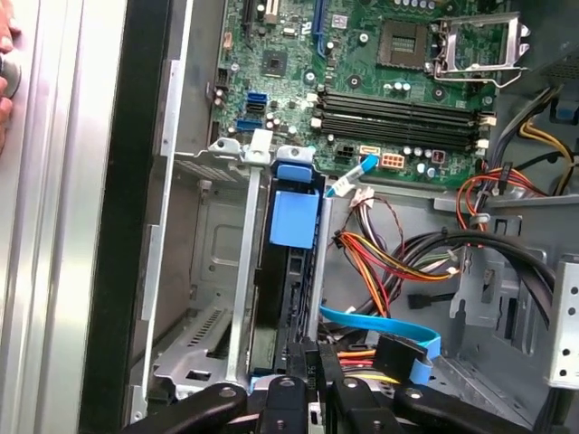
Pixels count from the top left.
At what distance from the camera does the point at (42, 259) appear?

Approximately 33.3 centimeters

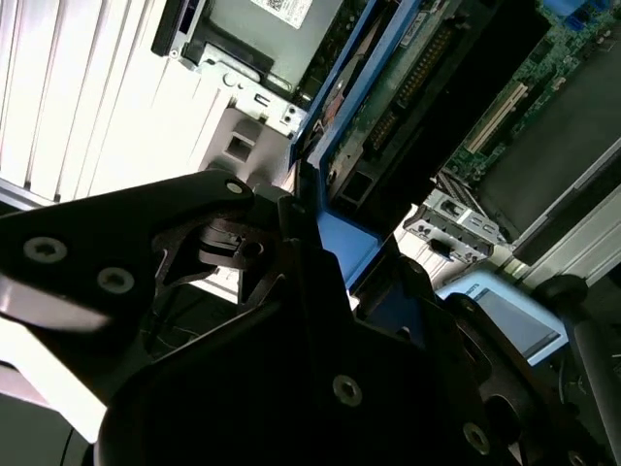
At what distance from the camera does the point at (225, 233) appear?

Approximately 10.7 centimeters

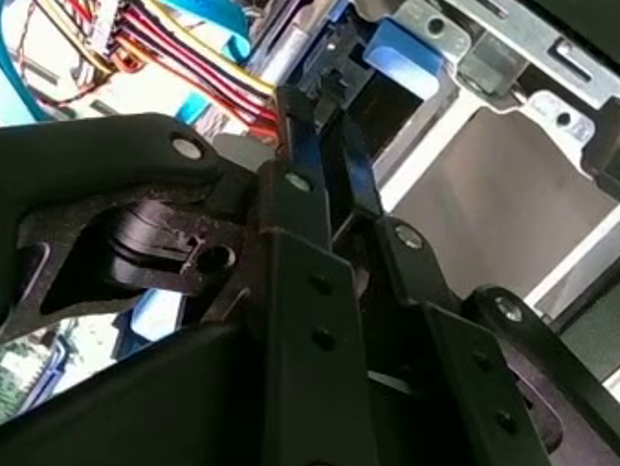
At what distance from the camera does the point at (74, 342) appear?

Approximately 36.5 centimeters

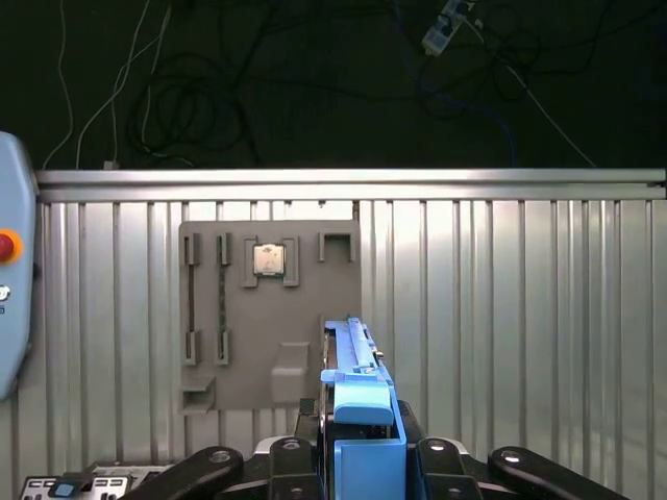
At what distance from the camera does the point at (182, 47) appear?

Approximately 128.6 centimeters

